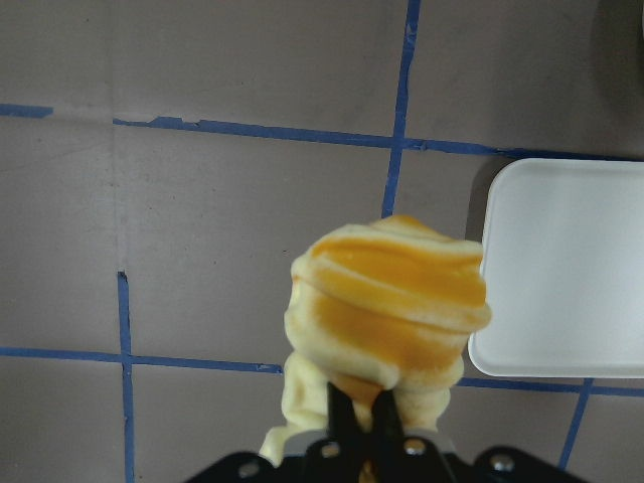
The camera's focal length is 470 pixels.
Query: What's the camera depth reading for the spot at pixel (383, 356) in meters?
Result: 0.148
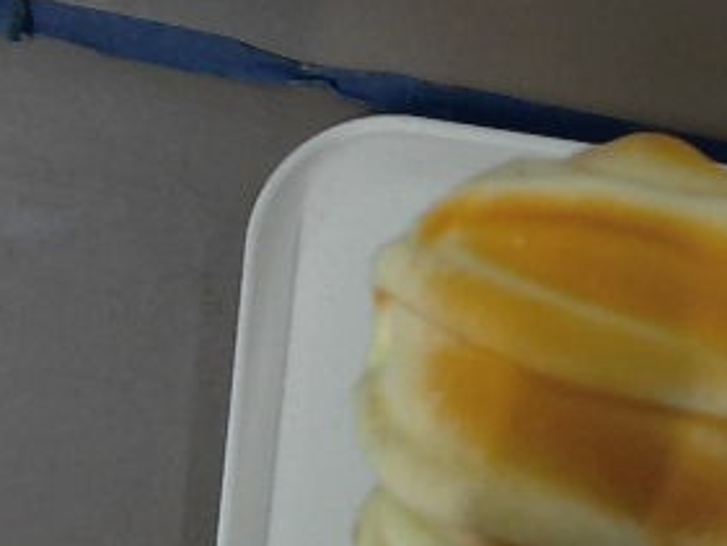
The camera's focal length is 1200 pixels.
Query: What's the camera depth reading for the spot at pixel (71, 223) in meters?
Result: 0.288
